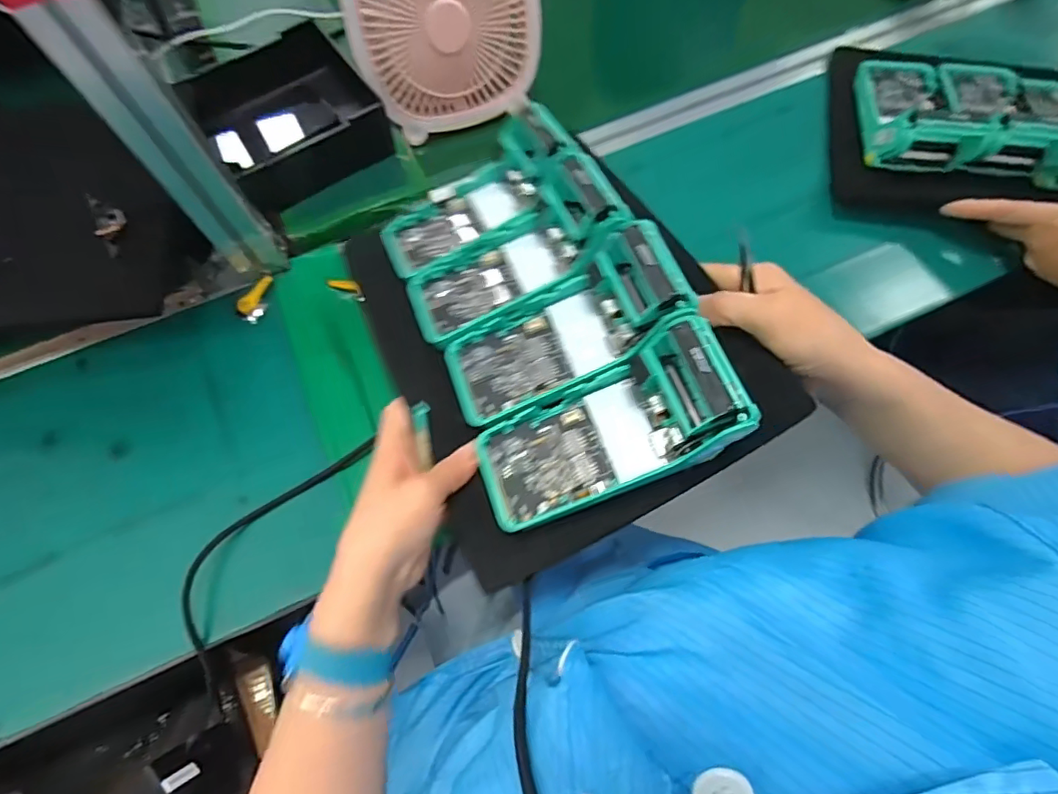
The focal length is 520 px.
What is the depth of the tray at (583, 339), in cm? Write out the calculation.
Endpoints: (510, 119), (697, 464)
Physical size: about 29.5 cm
Size in the image = sqrt((697 - 510)^2 + (464 - 119)^2) = 392 px
Distance = focal length * physical size / size in the image = 520 * 29.5 / 392 = 39.1 cm
